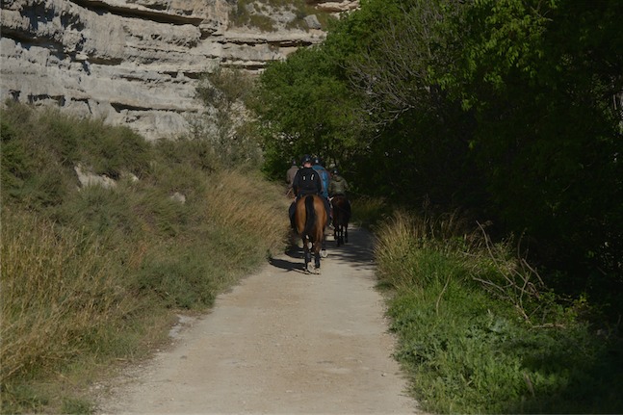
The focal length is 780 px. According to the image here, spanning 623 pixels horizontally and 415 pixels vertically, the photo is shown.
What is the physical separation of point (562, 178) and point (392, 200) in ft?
41.7

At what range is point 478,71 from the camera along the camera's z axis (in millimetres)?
12688

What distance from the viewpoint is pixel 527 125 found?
40.1 ft

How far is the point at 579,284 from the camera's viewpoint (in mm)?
11141

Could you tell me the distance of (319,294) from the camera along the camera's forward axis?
44.1 feet

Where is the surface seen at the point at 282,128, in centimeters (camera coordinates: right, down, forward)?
(-139, -381, 3775)

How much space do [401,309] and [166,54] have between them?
101ft

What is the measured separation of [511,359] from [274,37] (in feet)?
146

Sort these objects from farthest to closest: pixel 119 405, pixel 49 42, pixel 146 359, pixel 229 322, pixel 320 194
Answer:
1. pixel 49 42
2. pixel 320 194
3. pixel 229 322
4. pixel 146 359
5. pixel 119 405

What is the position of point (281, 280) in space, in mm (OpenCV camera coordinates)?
(-564, 1384, 14805)

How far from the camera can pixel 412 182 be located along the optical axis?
21219 mm

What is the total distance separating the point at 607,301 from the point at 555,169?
1.88 metres

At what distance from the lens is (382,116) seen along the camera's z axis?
22578mm

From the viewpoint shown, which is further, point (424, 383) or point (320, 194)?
point (320, 194)

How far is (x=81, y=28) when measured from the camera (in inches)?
1199

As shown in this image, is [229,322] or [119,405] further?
[229,322]

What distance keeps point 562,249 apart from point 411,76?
821cm

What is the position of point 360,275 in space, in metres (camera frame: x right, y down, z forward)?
(0.99, 1.38, 15.77)

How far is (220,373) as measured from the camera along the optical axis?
26.9ft

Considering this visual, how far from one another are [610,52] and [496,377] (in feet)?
18.0

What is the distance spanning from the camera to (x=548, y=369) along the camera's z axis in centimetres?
763

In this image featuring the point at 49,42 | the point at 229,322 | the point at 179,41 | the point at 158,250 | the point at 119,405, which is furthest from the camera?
the point at 179,41

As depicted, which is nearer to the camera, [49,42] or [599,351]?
[599,351]
